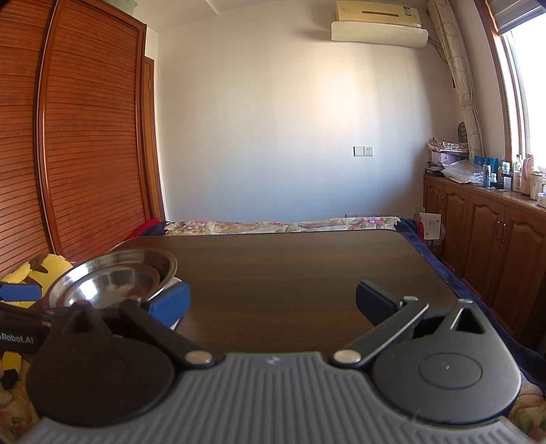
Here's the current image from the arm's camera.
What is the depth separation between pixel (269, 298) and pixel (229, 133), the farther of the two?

approximately 6.1 ft

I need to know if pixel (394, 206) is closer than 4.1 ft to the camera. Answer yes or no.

no

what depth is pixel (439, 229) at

approximately 5.7 ft

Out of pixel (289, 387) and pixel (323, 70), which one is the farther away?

pixel (323, 70)

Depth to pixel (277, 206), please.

approximately 7.6 ft

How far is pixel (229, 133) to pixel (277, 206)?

approximately 2.7 ft

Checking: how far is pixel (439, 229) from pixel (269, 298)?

approximately 6.4 ft

